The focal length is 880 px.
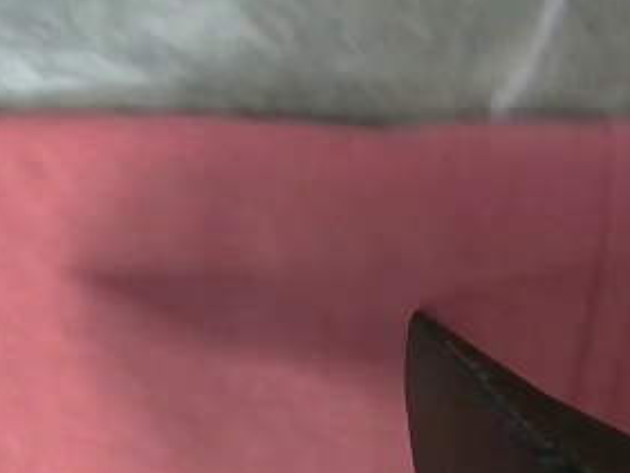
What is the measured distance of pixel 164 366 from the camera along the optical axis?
16.8 cm

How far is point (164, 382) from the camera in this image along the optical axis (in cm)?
17.0

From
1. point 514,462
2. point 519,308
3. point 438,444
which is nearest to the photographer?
point 514,462

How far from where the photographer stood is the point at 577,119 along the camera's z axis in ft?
0.48

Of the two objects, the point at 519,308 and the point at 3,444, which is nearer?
the point at 519,308

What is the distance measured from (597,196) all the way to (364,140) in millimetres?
38

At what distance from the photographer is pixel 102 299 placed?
0.17 meters

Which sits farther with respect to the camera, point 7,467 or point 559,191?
point 7,467

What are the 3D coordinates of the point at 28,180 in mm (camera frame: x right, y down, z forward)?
(-54, -11, 161)

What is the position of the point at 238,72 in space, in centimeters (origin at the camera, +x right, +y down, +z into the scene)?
(-1.3, -2.8, 15.0)

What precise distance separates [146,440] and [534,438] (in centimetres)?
10.3

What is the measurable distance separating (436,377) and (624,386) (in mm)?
44

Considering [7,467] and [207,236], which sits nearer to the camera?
[207,236]

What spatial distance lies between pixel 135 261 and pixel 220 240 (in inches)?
0.68

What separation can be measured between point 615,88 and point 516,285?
0.116ft

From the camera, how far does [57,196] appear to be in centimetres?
16.0

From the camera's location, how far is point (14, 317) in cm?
17.1

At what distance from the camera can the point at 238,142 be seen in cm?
15.2

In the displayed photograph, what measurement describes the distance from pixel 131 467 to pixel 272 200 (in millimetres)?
69

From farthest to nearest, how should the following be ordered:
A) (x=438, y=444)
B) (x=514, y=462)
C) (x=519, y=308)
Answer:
(x=519, y=308) → (x=438, y=444) → (x=514, y=462)

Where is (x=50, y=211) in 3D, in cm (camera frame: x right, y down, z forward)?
(-5.0, -0.5, 16.2)

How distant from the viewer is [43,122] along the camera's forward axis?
0.16 m

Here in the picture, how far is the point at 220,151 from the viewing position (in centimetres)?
15.3
